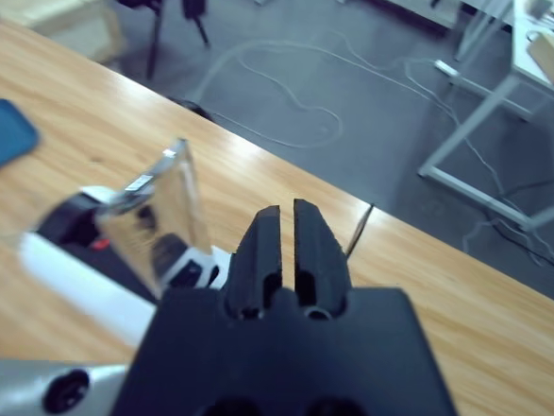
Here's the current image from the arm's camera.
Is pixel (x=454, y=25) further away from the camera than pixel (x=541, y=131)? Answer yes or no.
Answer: Yes
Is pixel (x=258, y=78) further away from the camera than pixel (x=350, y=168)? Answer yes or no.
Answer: Yes
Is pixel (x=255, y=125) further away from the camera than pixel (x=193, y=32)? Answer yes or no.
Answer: No
